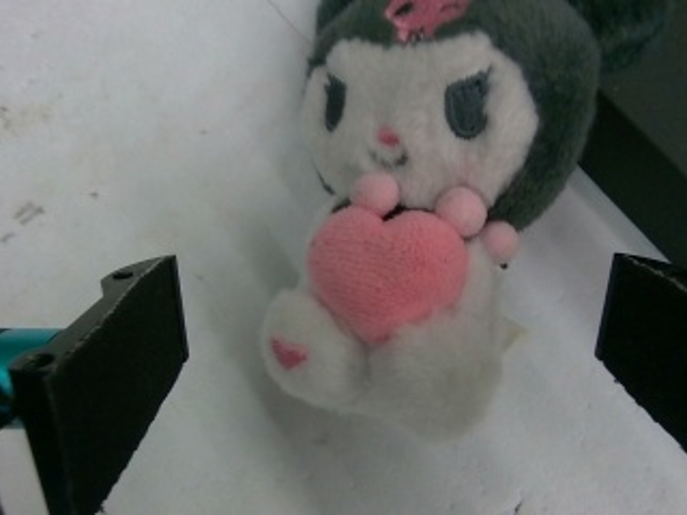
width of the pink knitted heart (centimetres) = 2.7
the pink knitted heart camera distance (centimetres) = 8.2
